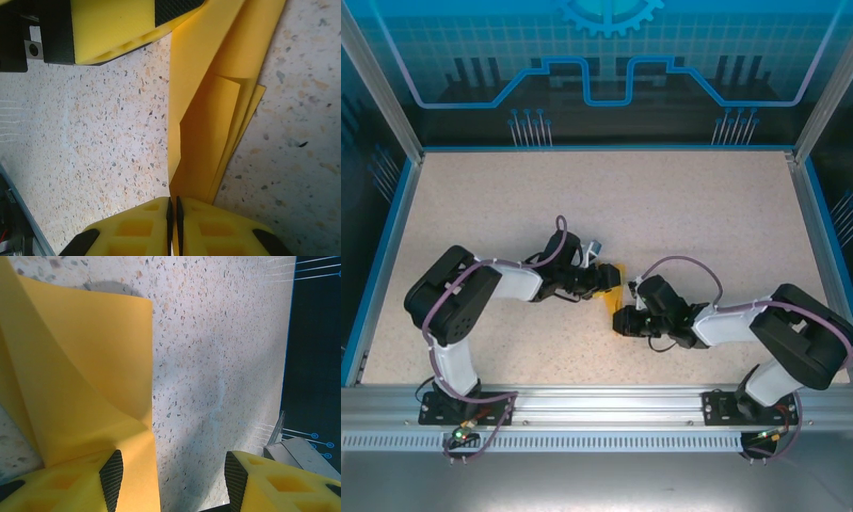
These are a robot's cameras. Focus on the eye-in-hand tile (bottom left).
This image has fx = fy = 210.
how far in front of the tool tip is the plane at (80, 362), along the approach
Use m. 0.007 metres
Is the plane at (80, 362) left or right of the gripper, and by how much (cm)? Left: 3.6 centimetres
